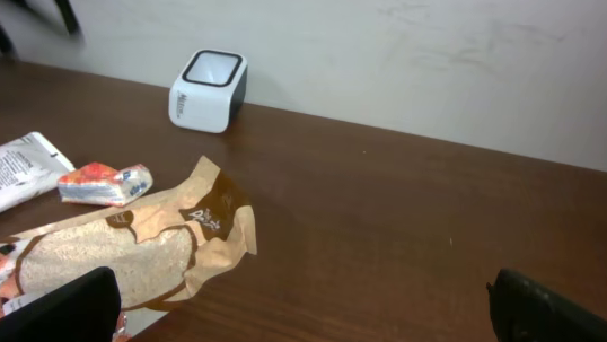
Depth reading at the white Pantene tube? I'd estimate 348mm.
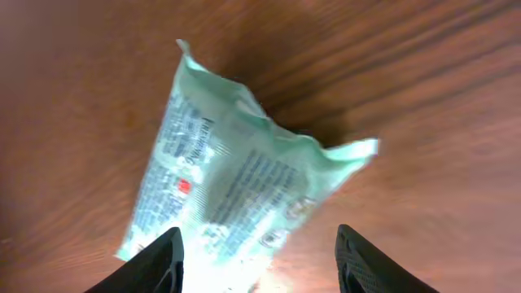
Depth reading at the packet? I'd estimate 95mm.
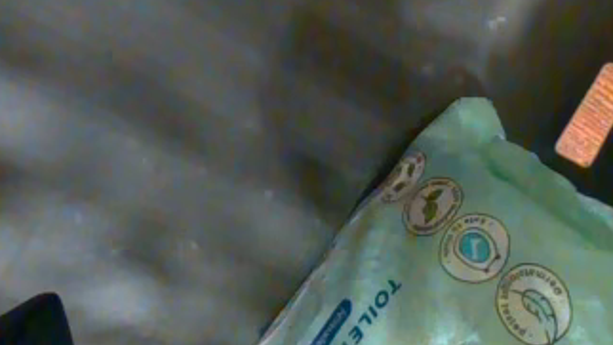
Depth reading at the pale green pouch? I'd estimate 118mm.
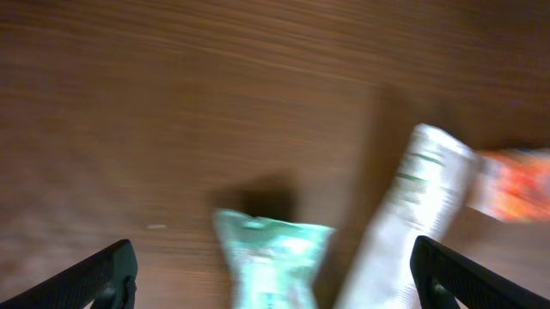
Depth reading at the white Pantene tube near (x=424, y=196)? I'd estimate 199mm.
